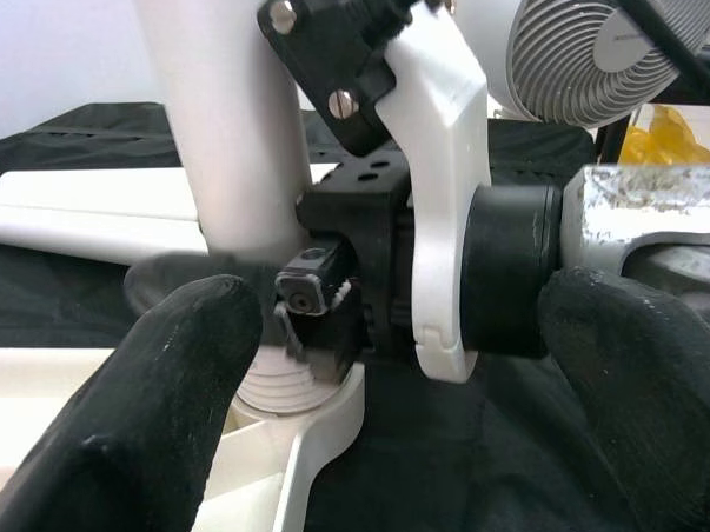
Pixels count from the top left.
Q: Looking at this photo, what's the depth of point 455,511?
A. 27.1 cm
B. 16.1 cm
A: B
Q: Tell me how far into the scene point 691,248 sits, measured from the camera.
A. 4.8 cm
B. 2.4 cm
C. 1.2 cm
D. 9.6 cm
A: D
Q: Need the farther of point 263,130 and point 107,100 from the camera.
A. point 107,100
B. point 263,130
A: A
Q: Tell me if point 183,24 is nearer to the camera than 8 cm.
A. No
B. Yes
A: A
Q: whats closer to the camera point 518,290 or point 582,529
A. point 582,529
B. point 518,290
A: B
